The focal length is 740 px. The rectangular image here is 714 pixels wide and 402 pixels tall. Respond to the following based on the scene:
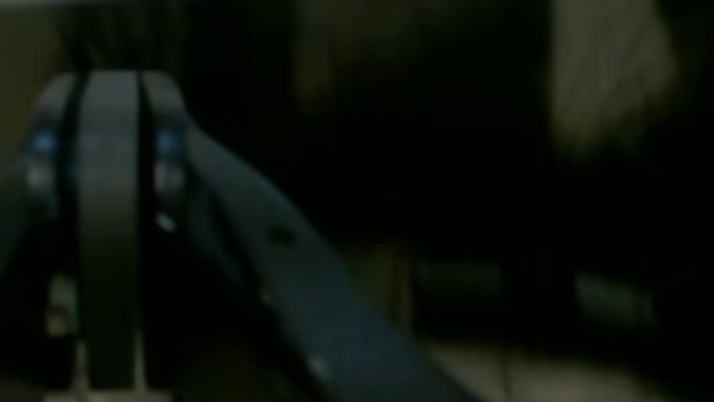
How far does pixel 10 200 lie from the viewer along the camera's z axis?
8.1cm

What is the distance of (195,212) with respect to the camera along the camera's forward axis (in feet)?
0.284

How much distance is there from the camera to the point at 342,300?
0.074 meters

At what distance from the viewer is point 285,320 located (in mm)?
69

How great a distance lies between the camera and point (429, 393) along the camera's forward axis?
65mm

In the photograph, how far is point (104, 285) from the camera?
0.284 ft

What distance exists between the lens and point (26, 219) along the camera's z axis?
79mm
